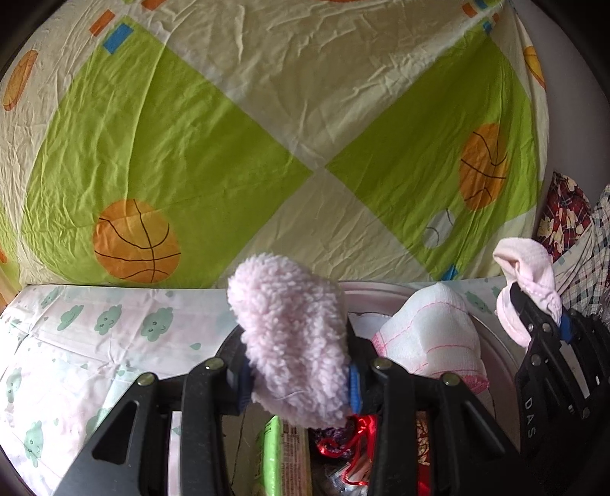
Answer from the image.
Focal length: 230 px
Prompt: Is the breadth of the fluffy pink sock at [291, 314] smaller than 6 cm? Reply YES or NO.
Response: YES.

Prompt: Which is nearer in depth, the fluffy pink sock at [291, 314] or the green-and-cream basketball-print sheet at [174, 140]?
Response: The fluffy pink sock.

